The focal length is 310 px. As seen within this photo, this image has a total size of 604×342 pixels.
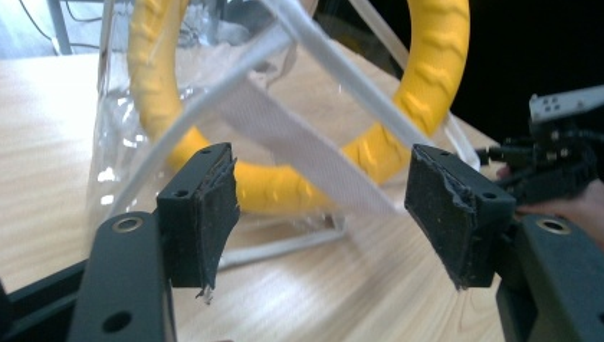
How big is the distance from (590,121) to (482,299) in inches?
7.70

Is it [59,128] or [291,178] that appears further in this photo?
[59,128]

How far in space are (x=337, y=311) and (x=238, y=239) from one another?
0.10m

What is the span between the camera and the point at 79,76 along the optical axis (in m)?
0.36

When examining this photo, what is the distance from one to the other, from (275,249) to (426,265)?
14.3cm

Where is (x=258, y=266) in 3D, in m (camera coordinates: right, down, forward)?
(-0.034, 0.074, 0.243)

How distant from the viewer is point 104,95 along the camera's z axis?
1.101 feet

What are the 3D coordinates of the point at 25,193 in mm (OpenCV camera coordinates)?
(-212, 17, 237)

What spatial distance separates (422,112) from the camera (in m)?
0.22

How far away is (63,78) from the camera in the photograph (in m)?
0.35

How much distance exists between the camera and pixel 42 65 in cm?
35.2

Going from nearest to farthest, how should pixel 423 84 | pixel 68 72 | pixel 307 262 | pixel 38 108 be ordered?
pixel 423 84 → pixel 307 262 → pixel 38 108 → pixel 68 72

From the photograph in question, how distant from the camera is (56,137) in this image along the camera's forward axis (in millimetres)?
284

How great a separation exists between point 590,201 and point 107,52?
0.52m

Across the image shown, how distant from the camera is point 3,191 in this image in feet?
0.77

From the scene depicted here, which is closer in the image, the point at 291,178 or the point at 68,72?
the point at 291,178

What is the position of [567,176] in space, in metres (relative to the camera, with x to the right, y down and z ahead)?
(0.259, 0.005, 0.302)

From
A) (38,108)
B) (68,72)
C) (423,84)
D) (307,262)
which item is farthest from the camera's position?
(68,72)

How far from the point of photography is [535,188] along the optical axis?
0.31 meters

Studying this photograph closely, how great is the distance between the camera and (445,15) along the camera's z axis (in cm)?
21.8

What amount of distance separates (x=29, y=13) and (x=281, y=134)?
2.16 m

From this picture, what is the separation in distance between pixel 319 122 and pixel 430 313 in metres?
0.26

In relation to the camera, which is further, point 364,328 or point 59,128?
point 59,128
